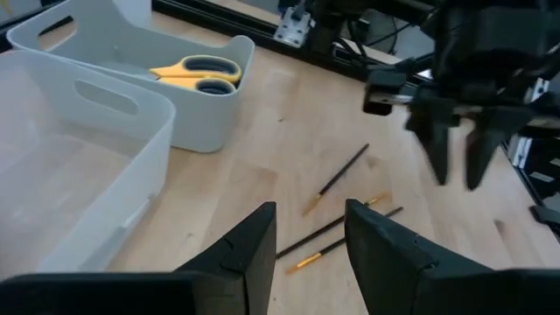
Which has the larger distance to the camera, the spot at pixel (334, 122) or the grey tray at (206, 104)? The spot at pixel (334, 122), by depth.
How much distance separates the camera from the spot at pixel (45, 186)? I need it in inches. About 9.1 in.
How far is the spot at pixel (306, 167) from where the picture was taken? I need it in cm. Depth: 33.0 cm.
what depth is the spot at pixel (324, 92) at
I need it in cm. Roughly 45.6 cm.
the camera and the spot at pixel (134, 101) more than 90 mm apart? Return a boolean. true
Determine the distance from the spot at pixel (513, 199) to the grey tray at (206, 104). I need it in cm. Close to 42.9 cm.
